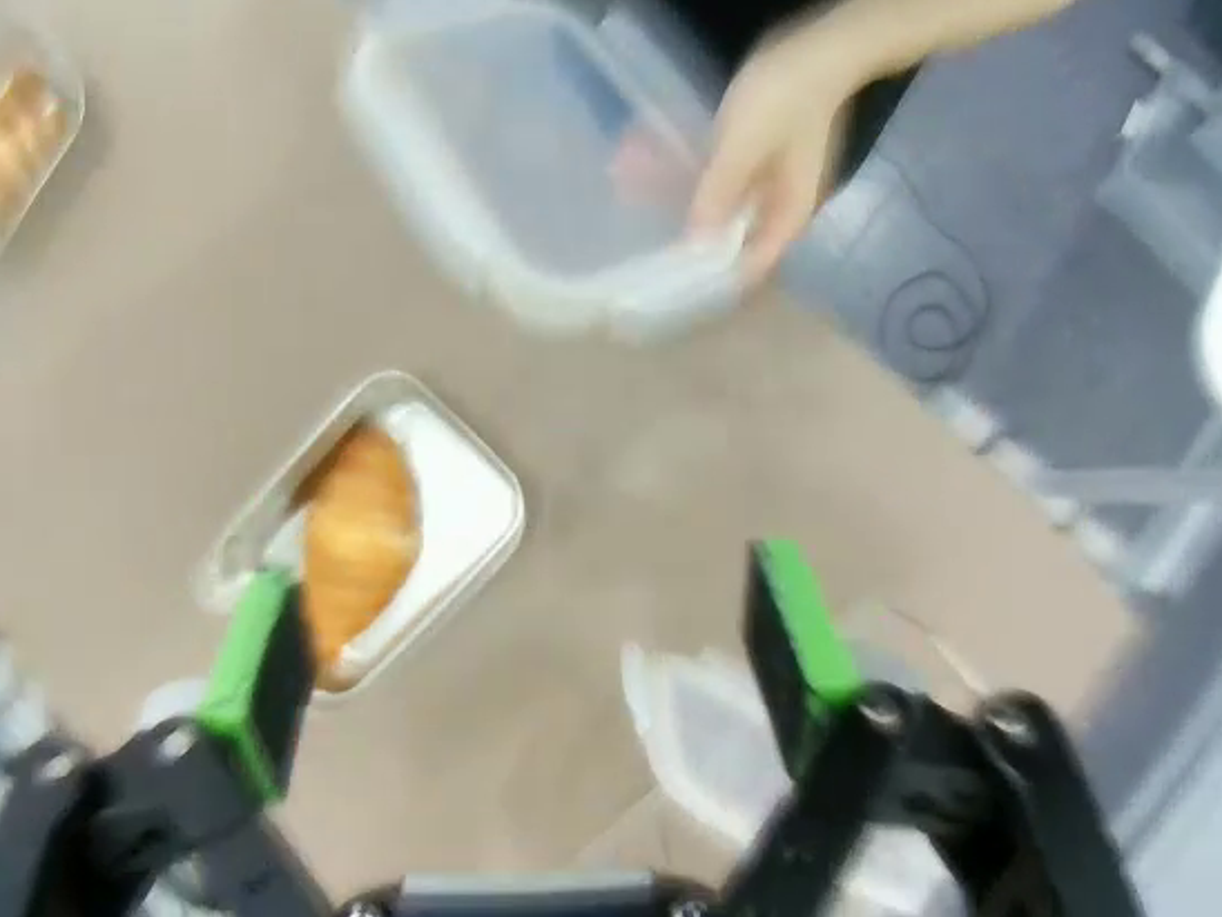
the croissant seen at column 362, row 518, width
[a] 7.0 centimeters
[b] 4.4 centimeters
a

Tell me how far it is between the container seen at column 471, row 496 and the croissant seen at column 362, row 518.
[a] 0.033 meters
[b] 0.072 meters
b

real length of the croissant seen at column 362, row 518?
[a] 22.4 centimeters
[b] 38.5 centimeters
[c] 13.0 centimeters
c

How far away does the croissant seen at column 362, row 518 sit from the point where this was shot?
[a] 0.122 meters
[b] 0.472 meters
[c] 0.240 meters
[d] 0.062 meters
b

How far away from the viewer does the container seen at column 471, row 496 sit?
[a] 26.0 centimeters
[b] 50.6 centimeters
b

